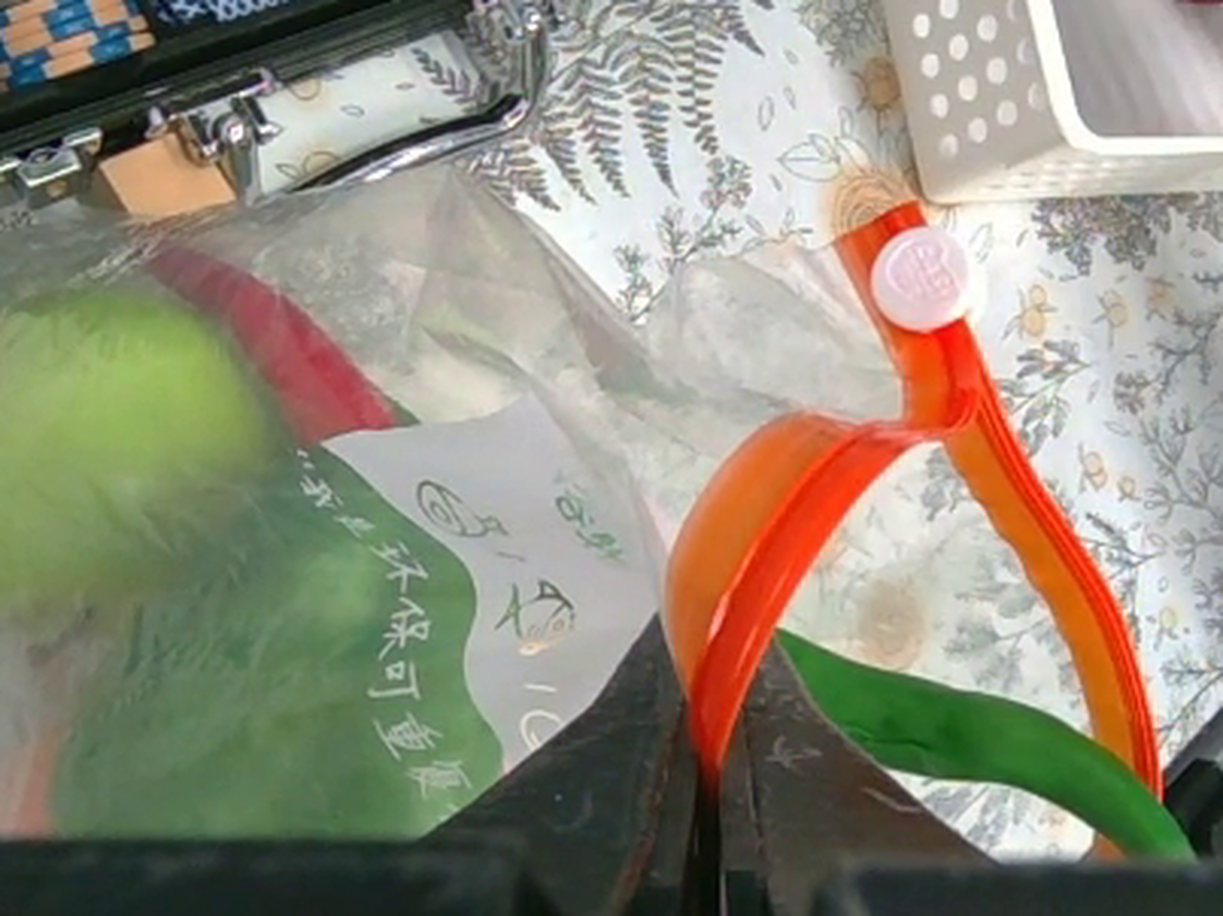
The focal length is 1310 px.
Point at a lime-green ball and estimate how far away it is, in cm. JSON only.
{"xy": [92, 432], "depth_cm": 26.3}
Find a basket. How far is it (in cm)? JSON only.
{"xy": [1002, 138], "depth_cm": 43.3}
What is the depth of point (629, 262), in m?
0.41
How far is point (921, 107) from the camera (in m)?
0.47
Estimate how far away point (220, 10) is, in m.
0.33
